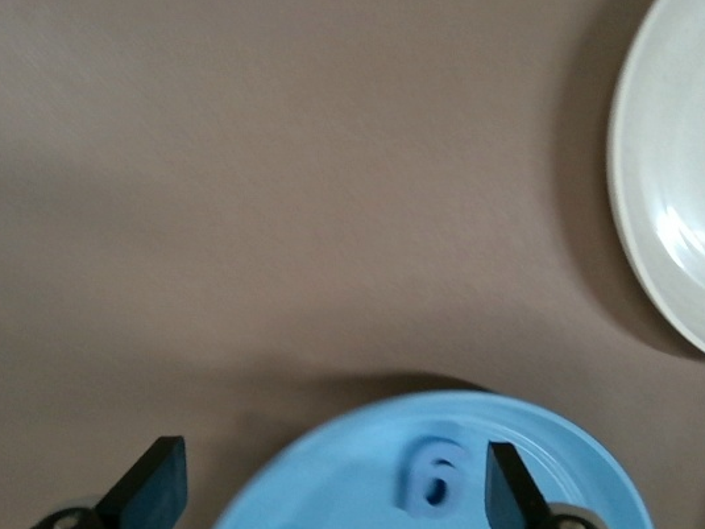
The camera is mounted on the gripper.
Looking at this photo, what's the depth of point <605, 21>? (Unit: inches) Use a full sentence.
Along the camera's viewing axis, point <605, 21> is 8.5 inches out.
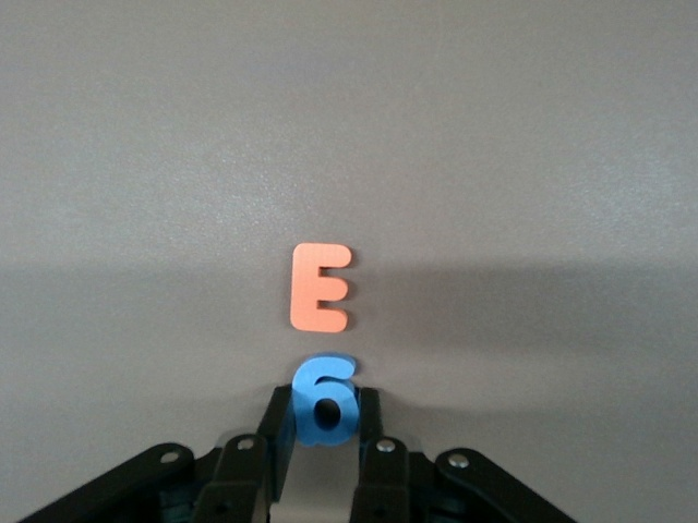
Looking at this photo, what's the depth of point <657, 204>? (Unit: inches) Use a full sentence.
Along the camera's viewing axis, point <657, 204> is 5.9 inches out.
